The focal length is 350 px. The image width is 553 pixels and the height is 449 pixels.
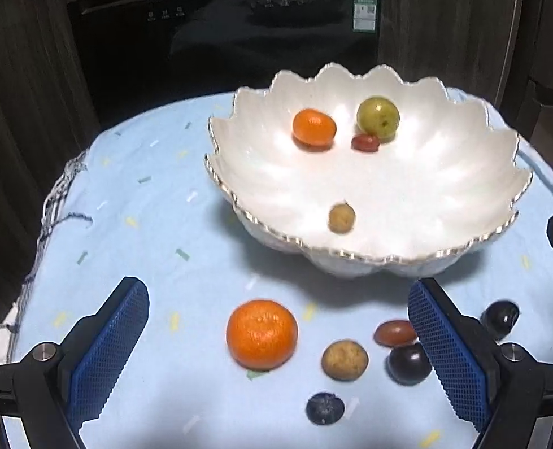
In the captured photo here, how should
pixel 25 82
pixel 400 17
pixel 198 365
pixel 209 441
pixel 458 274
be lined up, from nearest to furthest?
1. pixel 209 441
2. pixel 198 365
3. pixel 458 274
4. pixel 25 82
5. pixel 400 17

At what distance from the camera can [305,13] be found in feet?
1.736

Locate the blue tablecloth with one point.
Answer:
(147, 208)

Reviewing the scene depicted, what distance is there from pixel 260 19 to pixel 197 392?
1.895 feet

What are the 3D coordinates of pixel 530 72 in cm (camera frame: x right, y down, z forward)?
(54.5, -30.4, 53.8)

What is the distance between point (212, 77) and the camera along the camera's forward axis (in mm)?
615

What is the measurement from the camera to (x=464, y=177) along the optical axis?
303 millimetres

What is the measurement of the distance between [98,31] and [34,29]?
0.130m

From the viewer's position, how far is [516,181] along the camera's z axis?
0.235m

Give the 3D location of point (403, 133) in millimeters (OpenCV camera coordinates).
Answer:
(145, -101, 365)

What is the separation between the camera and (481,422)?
5.9 cm

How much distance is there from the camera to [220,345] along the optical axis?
0.223 meters

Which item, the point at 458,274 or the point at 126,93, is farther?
the point at 126,93

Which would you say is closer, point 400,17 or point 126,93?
point 400,17

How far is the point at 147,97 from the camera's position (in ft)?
2.091

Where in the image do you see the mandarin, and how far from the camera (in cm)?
(262, 333), 19.7 cm

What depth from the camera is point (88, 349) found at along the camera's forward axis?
0.073 m

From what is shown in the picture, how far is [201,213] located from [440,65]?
58.8cm

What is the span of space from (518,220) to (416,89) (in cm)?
18.7
